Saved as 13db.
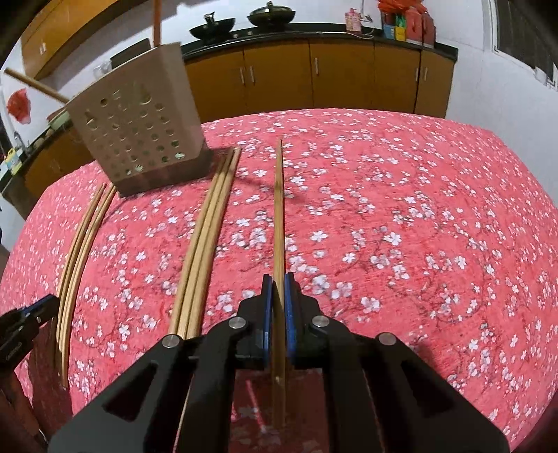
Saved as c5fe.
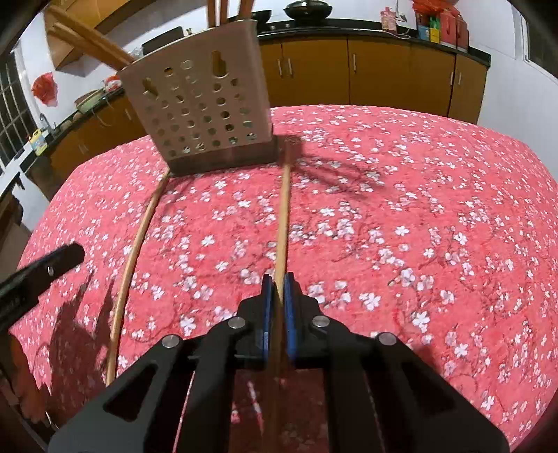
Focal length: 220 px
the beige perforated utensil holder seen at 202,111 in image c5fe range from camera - 16.7 cm.
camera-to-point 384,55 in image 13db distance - 90.3 cm.
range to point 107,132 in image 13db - 15.0 cm.
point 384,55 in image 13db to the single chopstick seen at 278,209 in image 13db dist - 145.5 cm.
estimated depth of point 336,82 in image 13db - 107.7 cm.
